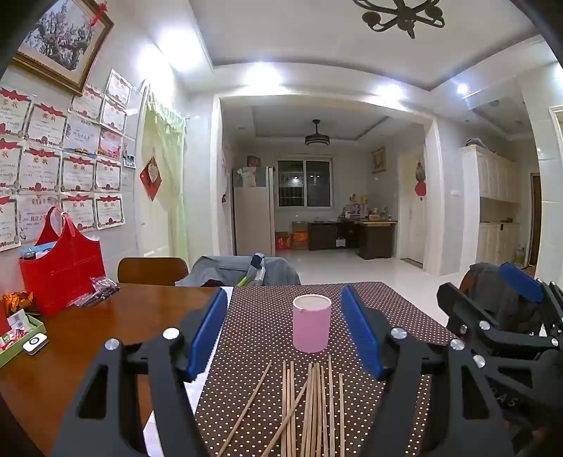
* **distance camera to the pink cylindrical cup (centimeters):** 39.4
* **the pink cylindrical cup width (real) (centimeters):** 7.6
